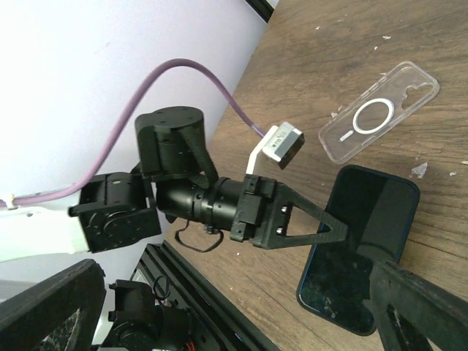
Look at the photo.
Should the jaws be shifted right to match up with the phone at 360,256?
yep

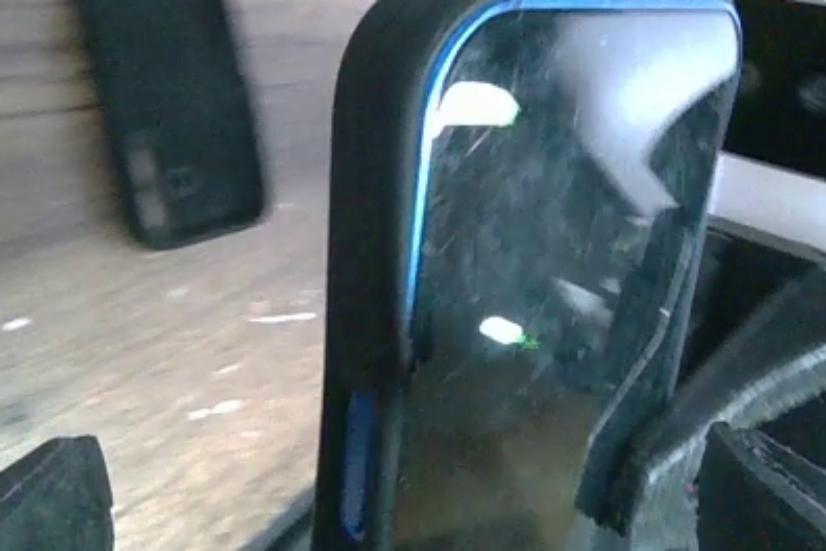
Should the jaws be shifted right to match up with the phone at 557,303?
yep

